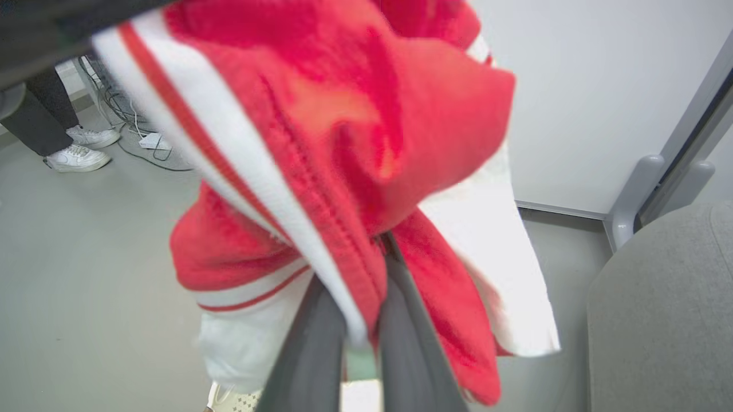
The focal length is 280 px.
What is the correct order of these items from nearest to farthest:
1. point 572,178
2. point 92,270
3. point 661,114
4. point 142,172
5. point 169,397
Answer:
point 661,114 < point 169,397 < point 572,178 < point 92,270 < point 142,172

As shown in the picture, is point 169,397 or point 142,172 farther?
point 142,172

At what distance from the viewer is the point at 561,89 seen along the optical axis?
19.12 inches

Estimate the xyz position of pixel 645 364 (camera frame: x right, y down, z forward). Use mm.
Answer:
(284, 163, 264)

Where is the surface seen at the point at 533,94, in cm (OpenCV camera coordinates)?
(31.2, -20.2, 50.9)

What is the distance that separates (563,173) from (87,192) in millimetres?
1621

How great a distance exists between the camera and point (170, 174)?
3.593 ft

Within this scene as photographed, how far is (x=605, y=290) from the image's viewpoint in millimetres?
384

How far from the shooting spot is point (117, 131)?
1.401 m

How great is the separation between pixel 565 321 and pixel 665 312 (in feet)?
1.000

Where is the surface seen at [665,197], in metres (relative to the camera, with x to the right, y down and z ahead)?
(0.600, -0.013, 0.528)

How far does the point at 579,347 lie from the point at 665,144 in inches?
15.66

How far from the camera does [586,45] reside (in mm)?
431

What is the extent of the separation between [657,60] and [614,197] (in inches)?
10.97

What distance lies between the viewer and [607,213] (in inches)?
23.90

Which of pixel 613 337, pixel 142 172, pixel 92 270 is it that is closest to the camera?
pixel 613 337

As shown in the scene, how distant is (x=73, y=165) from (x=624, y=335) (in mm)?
1833

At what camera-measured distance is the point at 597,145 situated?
20.56 inches

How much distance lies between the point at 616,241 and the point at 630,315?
337mm

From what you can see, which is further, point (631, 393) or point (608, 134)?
point (608, 134)

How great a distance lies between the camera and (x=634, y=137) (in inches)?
19.26

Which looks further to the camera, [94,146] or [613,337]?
[94,146]

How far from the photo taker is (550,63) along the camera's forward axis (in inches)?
18.42
